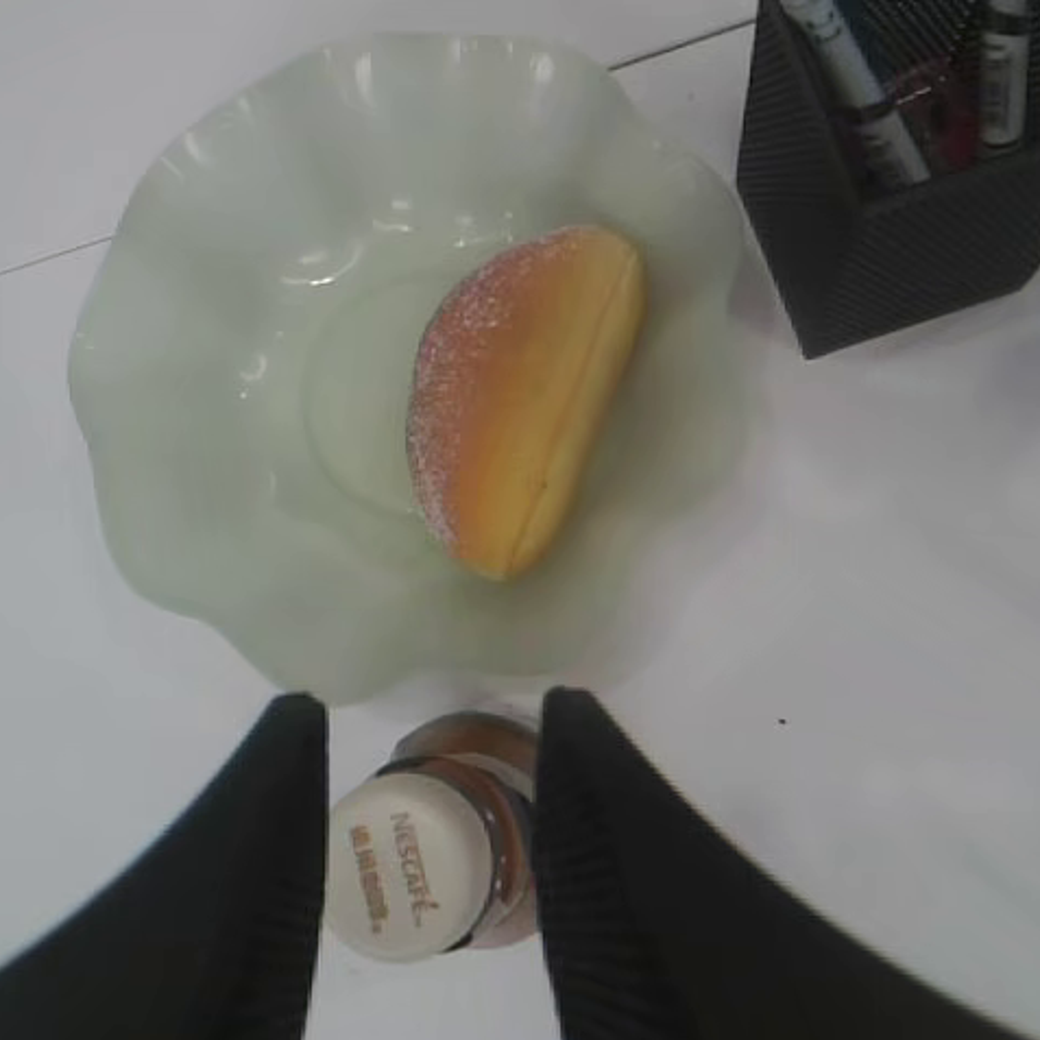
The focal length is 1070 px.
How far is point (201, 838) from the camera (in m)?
0.086
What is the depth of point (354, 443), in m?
0.383
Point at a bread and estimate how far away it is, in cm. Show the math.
Location: (526, 347)
Opposite edges: (446, 545), (574, 228)
Size in the image = sqrt((574 - 446)**2 + (545 - 228)**2) = 342 px
Physical size ~ 10.7 cm
Distance = focal length * physical size / size in the image = 1070 * 10.7 / 342 = 33.5 cm
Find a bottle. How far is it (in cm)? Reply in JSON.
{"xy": [430, 873], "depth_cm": 18.9}
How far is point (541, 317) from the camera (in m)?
0.319
